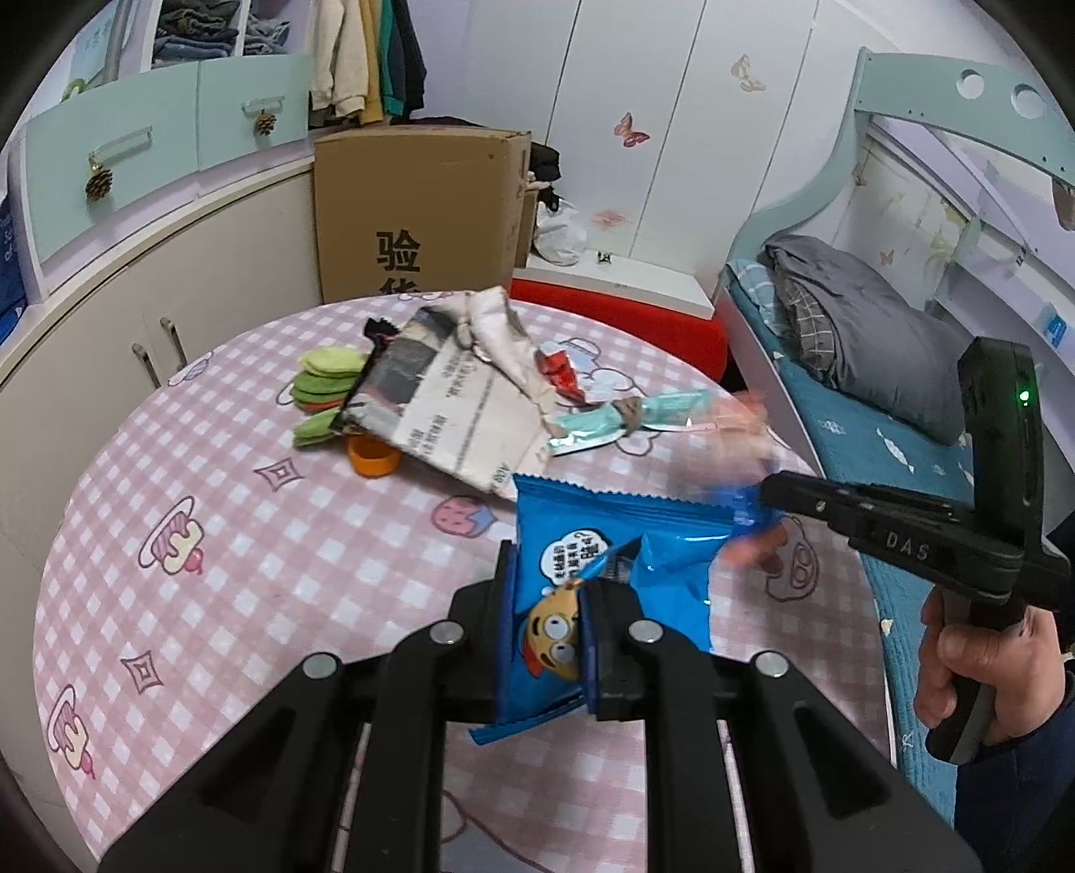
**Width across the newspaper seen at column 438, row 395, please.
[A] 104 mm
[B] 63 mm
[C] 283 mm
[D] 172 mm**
[A]

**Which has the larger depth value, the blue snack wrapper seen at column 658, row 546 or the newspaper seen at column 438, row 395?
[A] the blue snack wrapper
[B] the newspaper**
[B]

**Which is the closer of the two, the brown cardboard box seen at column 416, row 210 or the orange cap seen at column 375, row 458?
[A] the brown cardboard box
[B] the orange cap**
[B]

